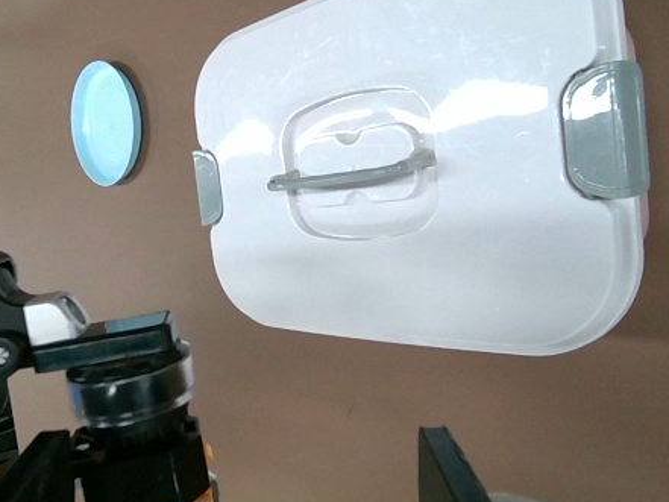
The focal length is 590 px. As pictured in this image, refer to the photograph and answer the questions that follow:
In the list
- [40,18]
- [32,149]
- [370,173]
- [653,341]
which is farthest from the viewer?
[32,149]

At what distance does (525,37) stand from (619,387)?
289 mm

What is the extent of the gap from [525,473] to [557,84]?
0.360 meters

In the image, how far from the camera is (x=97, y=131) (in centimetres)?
87.9

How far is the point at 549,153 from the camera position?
314mm

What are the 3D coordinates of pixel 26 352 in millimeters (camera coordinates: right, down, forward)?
(-106, 35, 195)

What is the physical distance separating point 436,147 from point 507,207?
2.21 inches

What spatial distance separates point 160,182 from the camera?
0.810 meters

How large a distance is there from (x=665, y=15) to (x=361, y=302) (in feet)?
0.923

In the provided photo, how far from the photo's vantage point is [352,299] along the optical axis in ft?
1.387

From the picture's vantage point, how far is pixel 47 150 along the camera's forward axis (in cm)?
102.3

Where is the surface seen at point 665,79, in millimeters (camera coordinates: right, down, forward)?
(224, -117, 412)

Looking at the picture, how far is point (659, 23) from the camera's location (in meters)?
0.408

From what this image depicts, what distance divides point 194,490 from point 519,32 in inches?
10.65

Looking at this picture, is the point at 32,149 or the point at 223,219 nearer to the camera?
the point at 223,219

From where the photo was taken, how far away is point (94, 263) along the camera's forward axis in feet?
3.188

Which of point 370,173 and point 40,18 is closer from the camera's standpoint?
point 370,173

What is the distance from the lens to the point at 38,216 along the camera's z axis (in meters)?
1.089

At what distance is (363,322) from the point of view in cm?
42.1

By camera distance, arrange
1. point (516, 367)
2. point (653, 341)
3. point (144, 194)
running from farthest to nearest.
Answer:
point (144, 194) > point (516, 367) > point (653, 341)

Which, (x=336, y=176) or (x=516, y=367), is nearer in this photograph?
(x=336, y=176)

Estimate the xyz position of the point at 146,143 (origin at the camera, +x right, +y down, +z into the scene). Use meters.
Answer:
(-0.270, -0.155, 0.817)

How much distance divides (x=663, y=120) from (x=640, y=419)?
0.220 meters
